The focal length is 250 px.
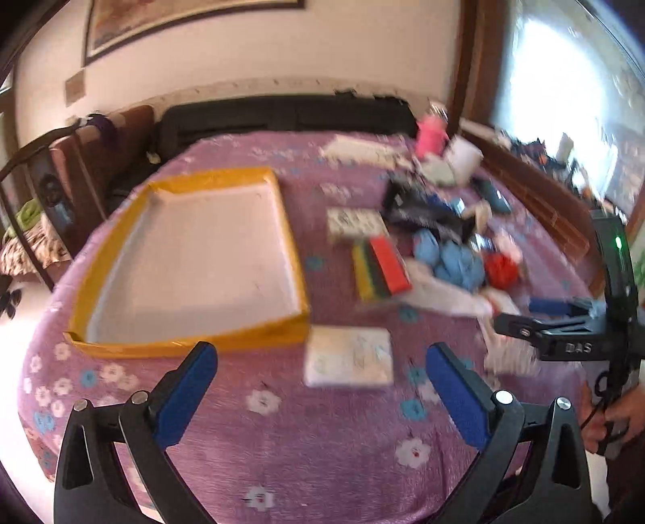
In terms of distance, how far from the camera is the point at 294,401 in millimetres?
165

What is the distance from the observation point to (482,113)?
1112 millimetres

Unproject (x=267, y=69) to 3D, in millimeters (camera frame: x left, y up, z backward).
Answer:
(384, 1412, -1283)

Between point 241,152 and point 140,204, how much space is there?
350 millimetres

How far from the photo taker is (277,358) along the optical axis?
0.19 m

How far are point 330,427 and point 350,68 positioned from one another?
196.9 centimetres

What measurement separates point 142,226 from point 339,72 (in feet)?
5.79

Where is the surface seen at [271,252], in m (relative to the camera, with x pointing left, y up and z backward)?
(0.057, 0.021, -0.275)

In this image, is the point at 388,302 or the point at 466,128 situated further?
the point at 466,128

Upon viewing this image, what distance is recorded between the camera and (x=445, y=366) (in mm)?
83

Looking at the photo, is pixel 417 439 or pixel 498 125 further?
pixel 498 125

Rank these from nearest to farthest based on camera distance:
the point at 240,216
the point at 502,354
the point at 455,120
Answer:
the point at 502,354 < the point at 240,216 < the point at 455,120

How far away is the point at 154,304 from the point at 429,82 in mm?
2186

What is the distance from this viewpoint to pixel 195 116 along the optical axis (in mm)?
1257

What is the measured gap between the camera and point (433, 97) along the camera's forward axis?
4.888 feet

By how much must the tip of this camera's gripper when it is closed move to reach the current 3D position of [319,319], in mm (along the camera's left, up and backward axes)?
(2, -9, -92)

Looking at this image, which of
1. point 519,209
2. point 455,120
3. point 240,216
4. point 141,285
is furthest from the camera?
point 455,120

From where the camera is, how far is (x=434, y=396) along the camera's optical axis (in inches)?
6.70

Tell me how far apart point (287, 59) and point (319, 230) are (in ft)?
5.61

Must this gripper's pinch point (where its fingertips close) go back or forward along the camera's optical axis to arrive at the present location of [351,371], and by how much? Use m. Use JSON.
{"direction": "forward", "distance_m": 0.035}

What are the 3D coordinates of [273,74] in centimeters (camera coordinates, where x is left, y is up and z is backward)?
(34.3, 138.2, -131.6)

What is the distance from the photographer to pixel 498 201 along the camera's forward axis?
45.5cm

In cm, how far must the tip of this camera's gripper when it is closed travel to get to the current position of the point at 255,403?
8.4

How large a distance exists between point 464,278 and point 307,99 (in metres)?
1.60

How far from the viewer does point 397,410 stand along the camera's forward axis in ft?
0.53

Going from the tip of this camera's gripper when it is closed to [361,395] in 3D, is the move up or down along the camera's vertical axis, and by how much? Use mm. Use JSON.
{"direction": "down", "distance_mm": 60}

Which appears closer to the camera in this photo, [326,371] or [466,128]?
[326,371]
